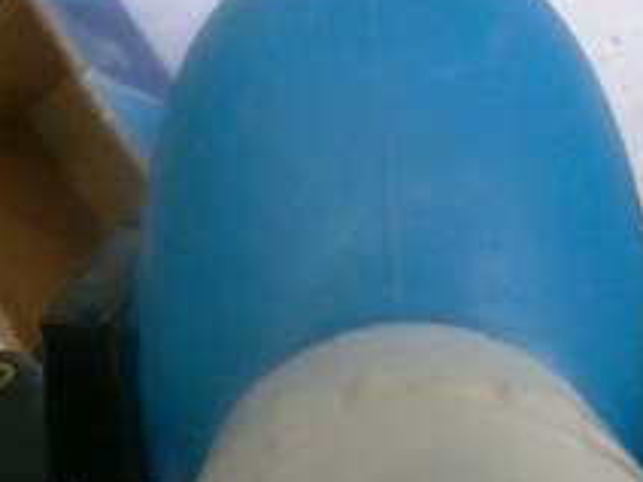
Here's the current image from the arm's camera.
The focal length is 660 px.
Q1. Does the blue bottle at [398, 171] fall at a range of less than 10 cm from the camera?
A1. Yes

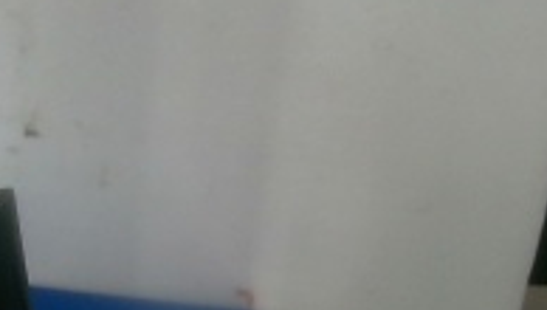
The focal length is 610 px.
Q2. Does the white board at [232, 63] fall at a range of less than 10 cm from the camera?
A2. No

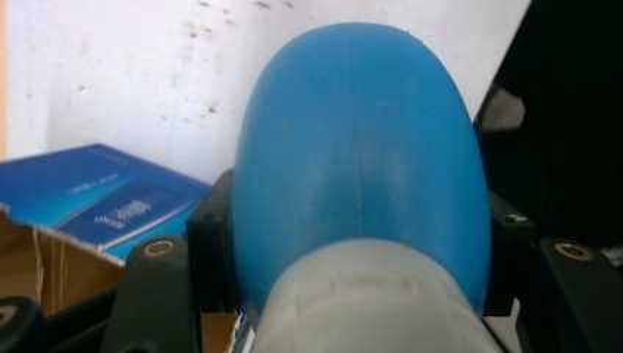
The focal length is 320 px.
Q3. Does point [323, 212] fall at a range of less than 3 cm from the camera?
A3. No

